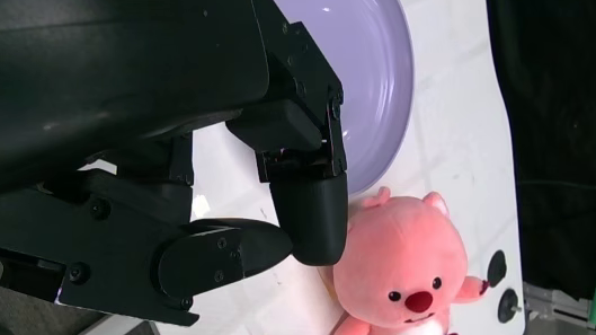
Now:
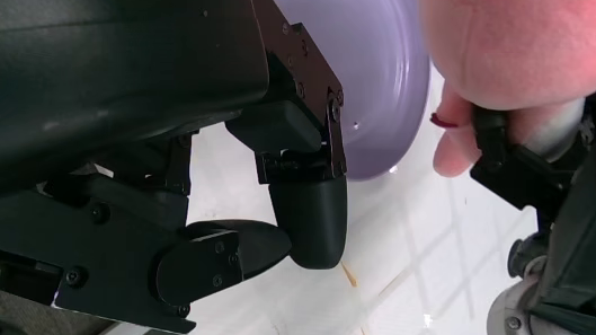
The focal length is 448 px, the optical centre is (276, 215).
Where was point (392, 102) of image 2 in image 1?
[375, 119]
